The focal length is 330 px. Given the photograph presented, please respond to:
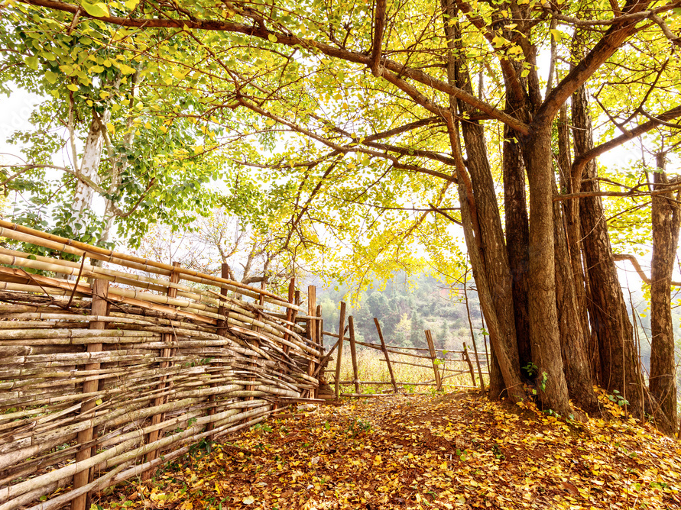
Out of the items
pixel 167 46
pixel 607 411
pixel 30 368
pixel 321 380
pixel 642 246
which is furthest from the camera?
pixel 642 246

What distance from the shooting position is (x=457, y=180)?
13.8 ft

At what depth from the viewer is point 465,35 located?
3.31 meters

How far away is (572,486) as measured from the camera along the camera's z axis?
8.04 ft

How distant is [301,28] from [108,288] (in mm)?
2432

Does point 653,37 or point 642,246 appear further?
point 642,246

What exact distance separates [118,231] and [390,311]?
81.7ft

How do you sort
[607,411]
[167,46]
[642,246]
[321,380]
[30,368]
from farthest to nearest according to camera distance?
[642,246] > [321,380] > [607,411] > [167,46] > [30,368]

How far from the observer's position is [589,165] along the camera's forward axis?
15.1ft

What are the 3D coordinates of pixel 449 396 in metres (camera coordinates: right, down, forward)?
(1.47, 1.90, 4.44)

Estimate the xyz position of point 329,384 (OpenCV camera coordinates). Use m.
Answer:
(-0.19, 2.26, 5.80)

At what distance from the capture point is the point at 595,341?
4.16 meters

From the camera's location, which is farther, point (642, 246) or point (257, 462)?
point (642, 246)

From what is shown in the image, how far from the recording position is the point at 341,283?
24.6ft

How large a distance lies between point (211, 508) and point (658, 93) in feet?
24.3

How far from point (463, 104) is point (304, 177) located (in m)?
2.53

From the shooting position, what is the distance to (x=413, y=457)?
9.67ft

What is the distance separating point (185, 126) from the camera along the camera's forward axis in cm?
618

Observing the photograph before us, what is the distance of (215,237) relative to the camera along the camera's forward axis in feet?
37.9

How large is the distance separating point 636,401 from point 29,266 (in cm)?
587

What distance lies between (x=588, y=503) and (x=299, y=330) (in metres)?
3.75

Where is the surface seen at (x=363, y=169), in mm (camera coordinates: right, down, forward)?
(386, -1431, 5559)
